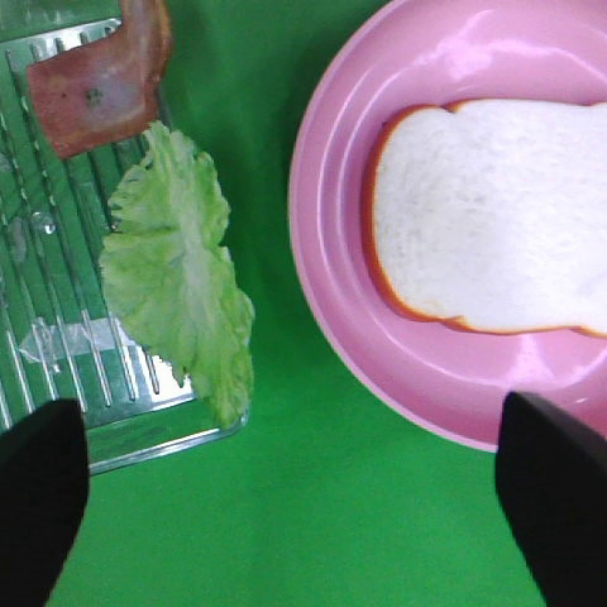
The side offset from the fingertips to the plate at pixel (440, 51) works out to 7 cm to the right.
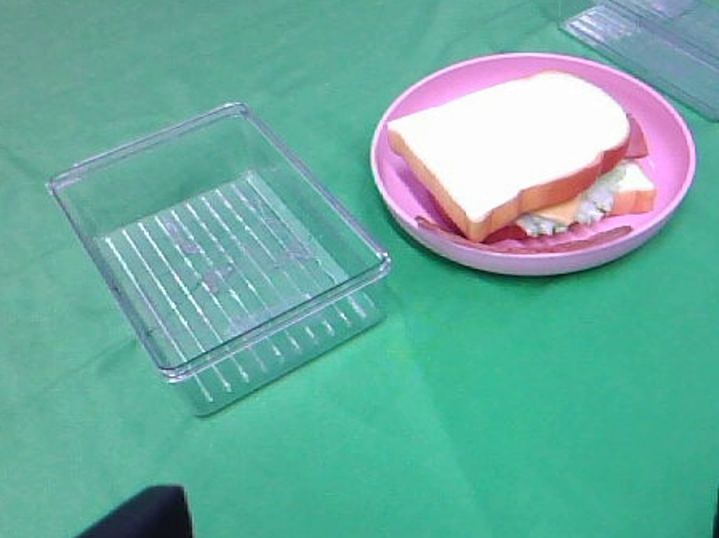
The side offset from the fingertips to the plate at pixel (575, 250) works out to 8 cm to the right.
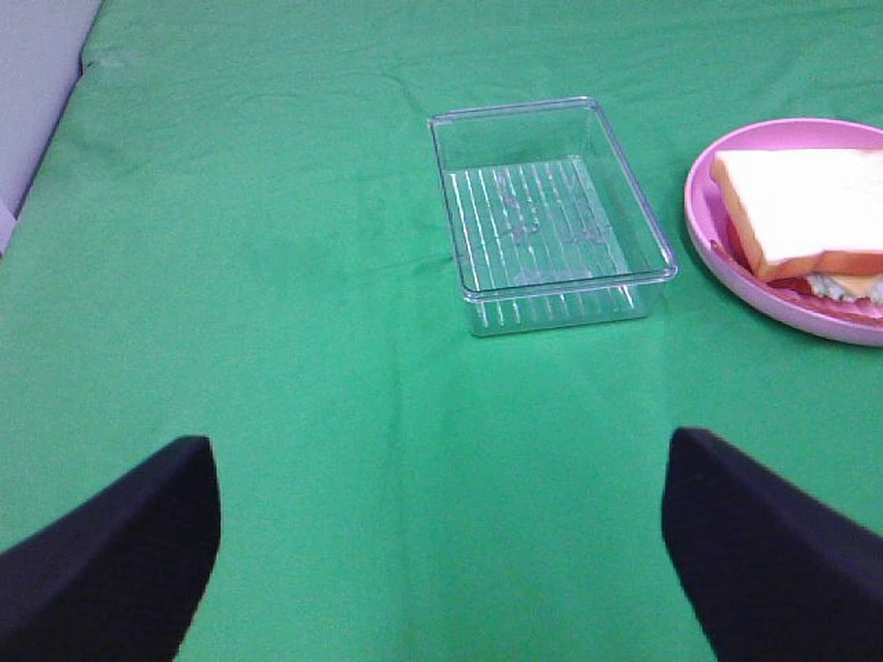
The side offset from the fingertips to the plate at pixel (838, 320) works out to 24 cm to the right.
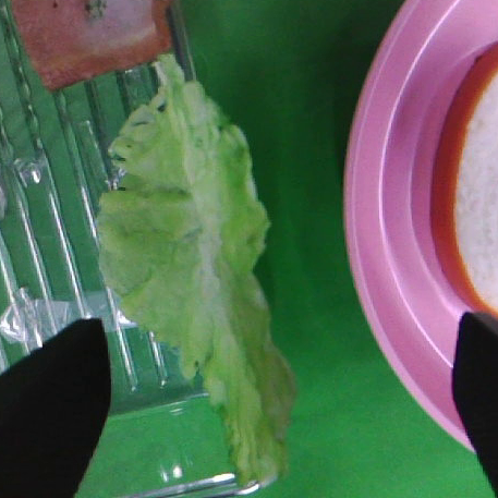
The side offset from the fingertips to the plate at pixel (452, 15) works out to 6 cm to the right.
